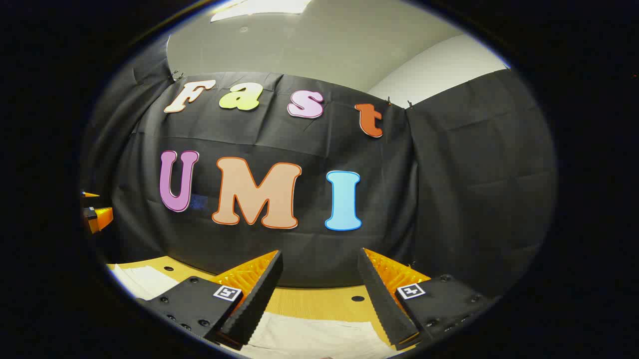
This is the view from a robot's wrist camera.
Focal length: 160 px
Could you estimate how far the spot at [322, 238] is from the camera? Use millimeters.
667 mm
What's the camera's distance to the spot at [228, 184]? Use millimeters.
611 mm
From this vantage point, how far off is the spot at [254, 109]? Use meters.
0.679 m
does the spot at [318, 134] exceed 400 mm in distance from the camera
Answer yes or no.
Yes
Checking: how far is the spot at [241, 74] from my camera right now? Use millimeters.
673 mm
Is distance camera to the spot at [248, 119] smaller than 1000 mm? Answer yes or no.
Yes
